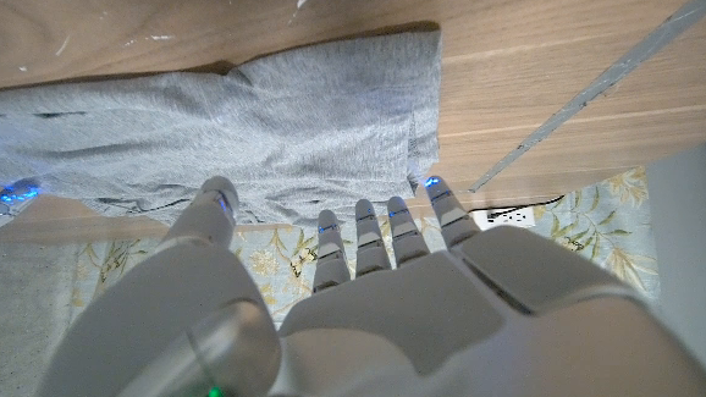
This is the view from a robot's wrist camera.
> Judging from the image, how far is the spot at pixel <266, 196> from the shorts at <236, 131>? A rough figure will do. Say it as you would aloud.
twenty-one centimetres
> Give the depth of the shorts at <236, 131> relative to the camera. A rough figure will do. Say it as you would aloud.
twenty centimetres
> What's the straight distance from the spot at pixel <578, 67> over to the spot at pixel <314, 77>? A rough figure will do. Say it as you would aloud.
eighteen centimetres
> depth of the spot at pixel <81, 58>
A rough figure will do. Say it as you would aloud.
fifteen centimetres
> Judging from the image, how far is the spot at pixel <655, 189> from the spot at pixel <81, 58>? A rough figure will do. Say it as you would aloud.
ninety-nine centimetres
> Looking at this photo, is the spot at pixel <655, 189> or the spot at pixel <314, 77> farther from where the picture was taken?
the spot at pixel <655, 189>
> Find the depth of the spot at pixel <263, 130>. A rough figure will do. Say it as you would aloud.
twenty centimetres
